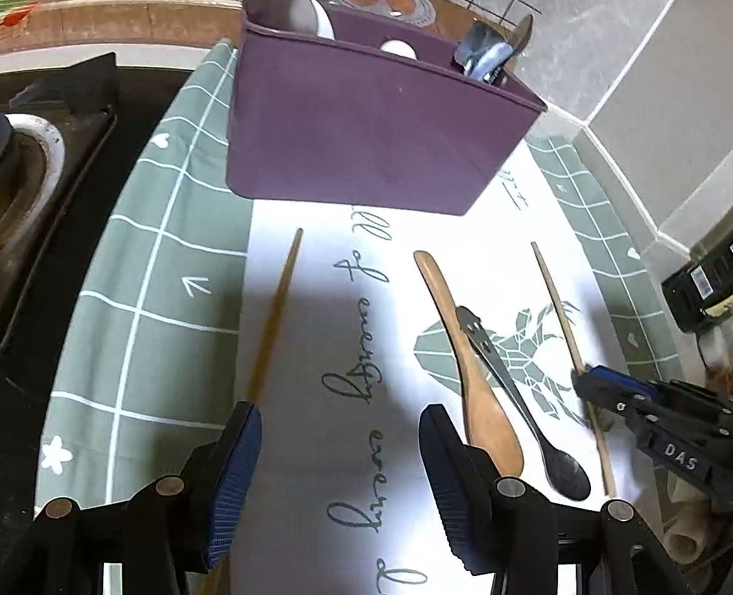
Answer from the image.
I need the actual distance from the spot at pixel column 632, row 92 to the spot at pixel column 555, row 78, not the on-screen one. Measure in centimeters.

10.8

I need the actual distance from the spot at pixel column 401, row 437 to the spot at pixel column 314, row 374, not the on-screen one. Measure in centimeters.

5.1

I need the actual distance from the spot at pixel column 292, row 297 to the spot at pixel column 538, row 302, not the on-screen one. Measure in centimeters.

17.9

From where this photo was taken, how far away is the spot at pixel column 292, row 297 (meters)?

0.198

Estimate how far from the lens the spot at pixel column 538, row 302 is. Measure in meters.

0.268

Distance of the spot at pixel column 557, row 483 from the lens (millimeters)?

188

